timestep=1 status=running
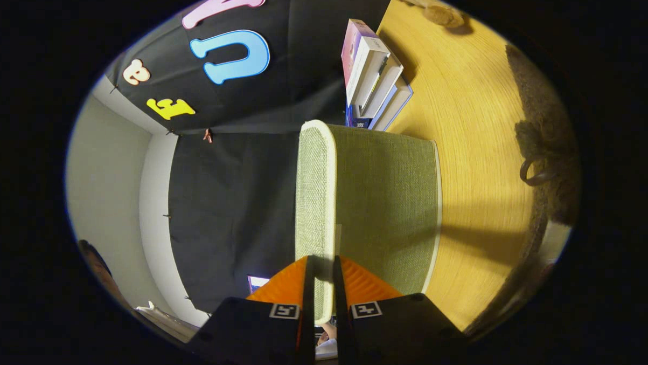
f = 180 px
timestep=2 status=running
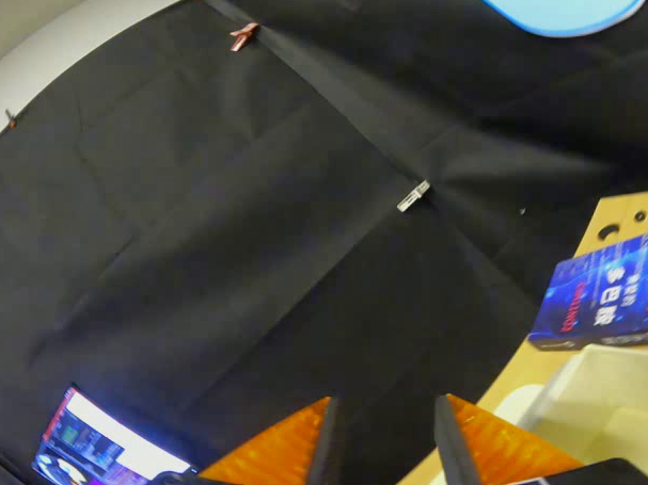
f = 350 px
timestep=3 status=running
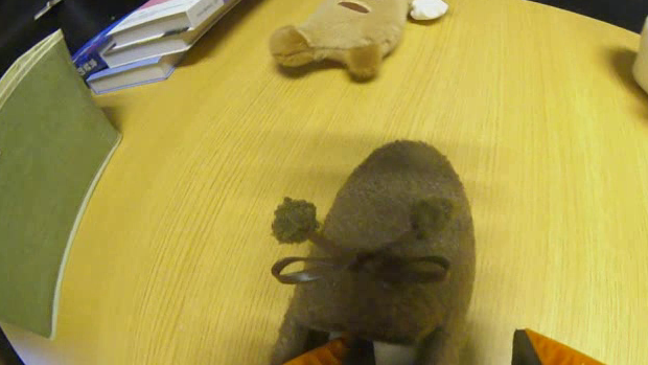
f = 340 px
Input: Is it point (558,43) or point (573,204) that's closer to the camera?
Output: That's point (573,204).
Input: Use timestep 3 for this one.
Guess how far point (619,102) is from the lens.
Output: It's about 252 mm away.
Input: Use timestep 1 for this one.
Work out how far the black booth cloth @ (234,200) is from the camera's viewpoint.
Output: About 1067 mm.
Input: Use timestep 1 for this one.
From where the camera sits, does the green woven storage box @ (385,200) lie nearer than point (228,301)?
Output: No.
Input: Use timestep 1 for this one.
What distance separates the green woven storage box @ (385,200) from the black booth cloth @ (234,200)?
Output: Looks like 1111 mm.
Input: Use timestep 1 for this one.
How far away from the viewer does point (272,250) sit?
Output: 971 mm, roughly.
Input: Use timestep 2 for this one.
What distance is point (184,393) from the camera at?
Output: Maybe 715 mm.
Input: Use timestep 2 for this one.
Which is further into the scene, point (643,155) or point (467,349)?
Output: Looks like point (467,349).
